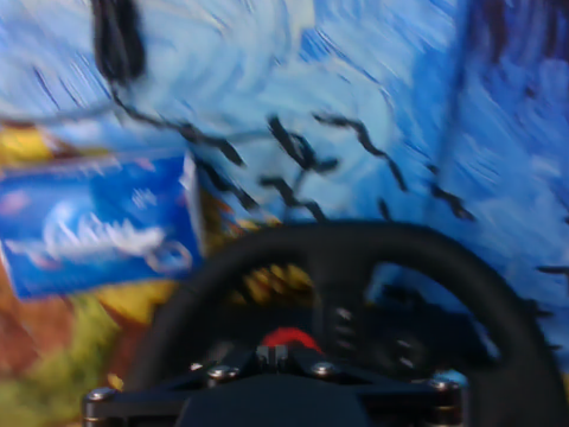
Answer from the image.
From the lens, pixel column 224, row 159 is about 16.8 inches away.
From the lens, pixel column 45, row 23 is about 14.6 inches away.
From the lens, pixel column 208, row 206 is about 17.4 inches away.
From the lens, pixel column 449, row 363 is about 15.0 inches away.
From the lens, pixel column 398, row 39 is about 16.1 inches away.
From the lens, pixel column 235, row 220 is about 17.7 inches away.
